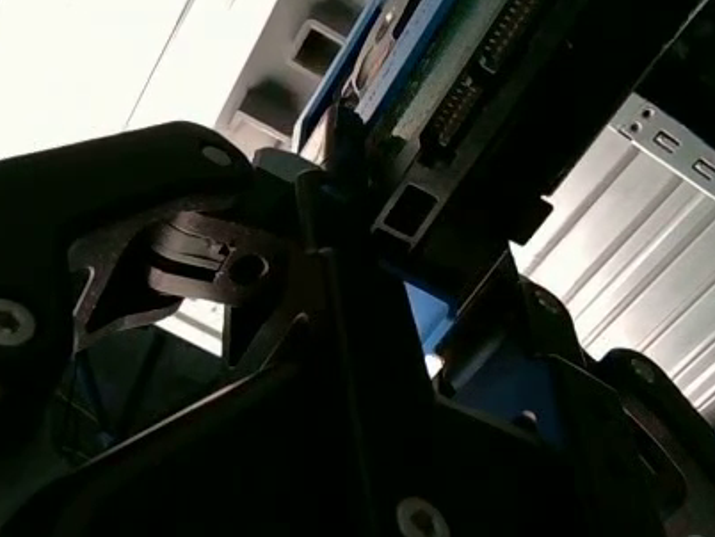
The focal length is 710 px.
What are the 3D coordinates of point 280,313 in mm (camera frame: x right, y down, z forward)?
(-11, 7, 105)

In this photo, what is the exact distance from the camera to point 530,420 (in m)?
0.10

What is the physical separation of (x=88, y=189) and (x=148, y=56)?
15.26 inches

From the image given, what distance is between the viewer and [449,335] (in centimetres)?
13.0

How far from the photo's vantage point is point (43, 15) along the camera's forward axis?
16.90 inches

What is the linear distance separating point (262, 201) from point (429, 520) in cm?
6.1

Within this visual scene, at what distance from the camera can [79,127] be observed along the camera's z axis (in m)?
0.47

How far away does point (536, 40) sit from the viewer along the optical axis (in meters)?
0.11

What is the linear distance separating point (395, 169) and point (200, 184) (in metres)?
0.04

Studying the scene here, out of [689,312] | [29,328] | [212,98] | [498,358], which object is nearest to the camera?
[29,328]

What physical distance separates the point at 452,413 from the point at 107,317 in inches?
2.03

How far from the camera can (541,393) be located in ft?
0.34

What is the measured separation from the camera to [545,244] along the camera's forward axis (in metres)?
0.51

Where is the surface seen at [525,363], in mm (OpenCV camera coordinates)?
(26, 15, 112)

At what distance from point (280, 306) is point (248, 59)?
362 millimetres

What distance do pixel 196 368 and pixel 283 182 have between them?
4.937 ft

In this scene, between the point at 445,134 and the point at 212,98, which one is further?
the point at 212,98

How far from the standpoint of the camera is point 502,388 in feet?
0.37

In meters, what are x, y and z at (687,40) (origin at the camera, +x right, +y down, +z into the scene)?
(0.195, -0.135, 0.412)

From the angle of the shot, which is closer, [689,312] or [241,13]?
[241,13]

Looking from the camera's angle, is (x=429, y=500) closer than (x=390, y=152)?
Yes

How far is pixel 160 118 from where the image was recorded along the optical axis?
0.47 m

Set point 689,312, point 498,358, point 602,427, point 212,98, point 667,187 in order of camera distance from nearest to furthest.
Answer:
point 602,427, point 498,358, point 212,98, point 667,187, point 689,312
